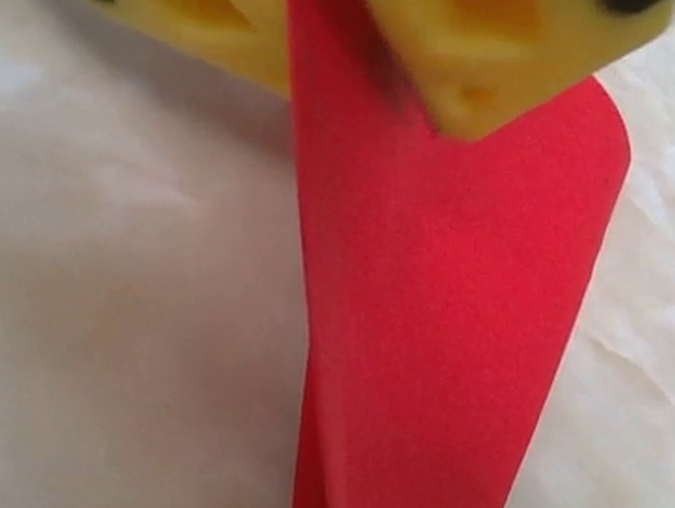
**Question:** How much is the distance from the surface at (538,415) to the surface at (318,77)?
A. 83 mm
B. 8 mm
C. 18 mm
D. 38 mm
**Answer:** A

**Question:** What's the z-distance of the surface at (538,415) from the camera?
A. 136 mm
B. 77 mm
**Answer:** A

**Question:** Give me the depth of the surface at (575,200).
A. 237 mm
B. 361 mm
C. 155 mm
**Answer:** C

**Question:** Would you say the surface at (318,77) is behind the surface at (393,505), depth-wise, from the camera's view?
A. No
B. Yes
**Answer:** A

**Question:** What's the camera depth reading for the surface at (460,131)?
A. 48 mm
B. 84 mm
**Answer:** B

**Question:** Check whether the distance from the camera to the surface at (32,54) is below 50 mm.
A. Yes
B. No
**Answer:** B

